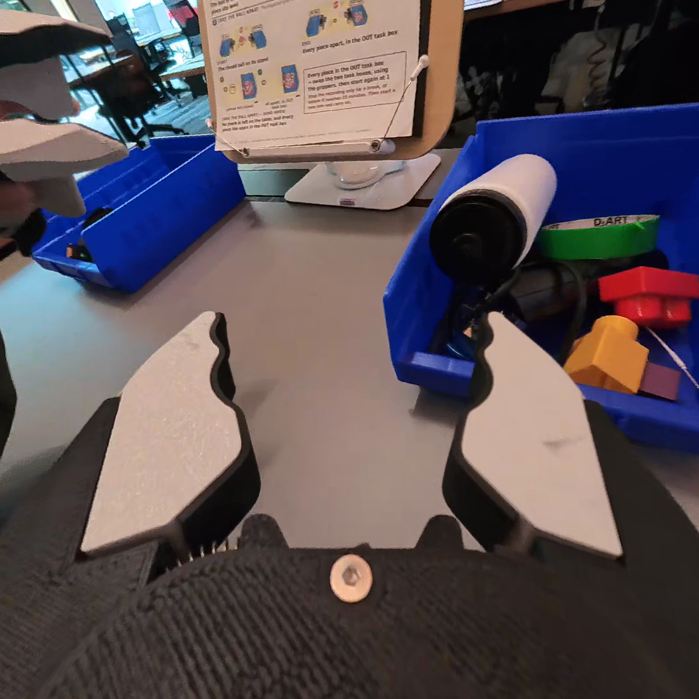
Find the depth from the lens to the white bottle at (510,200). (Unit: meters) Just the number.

0.233

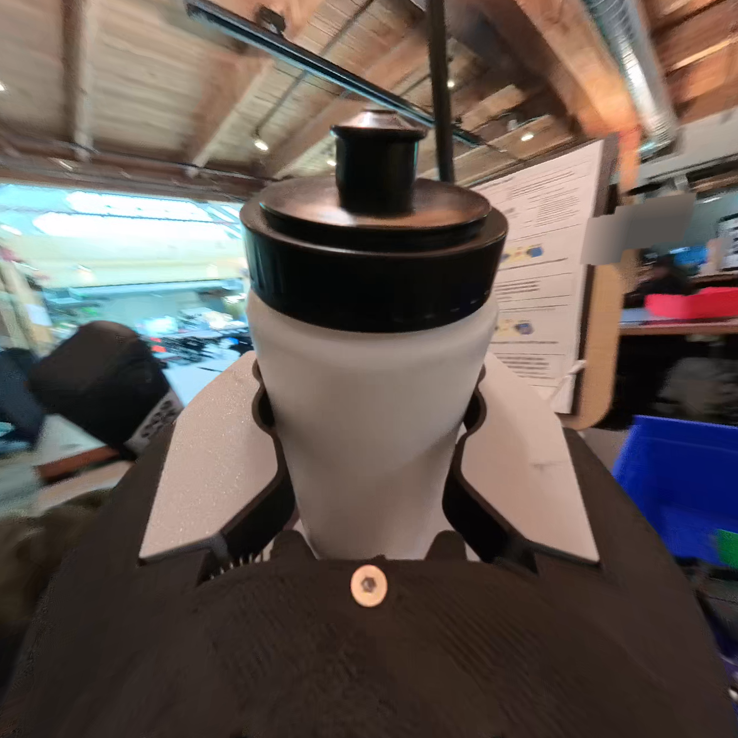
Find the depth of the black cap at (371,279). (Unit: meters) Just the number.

0.058

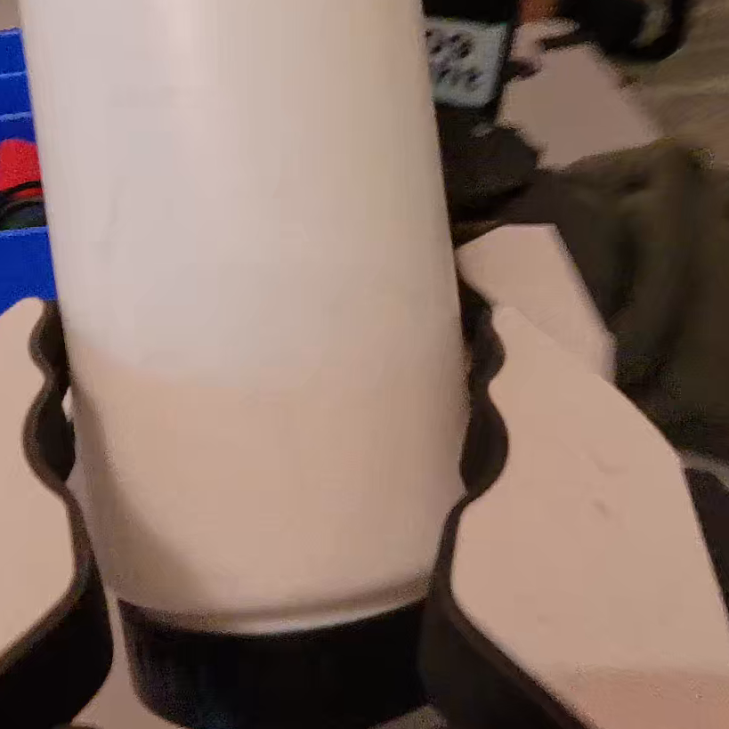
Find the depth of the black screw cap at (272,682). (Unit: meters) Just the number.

0.104

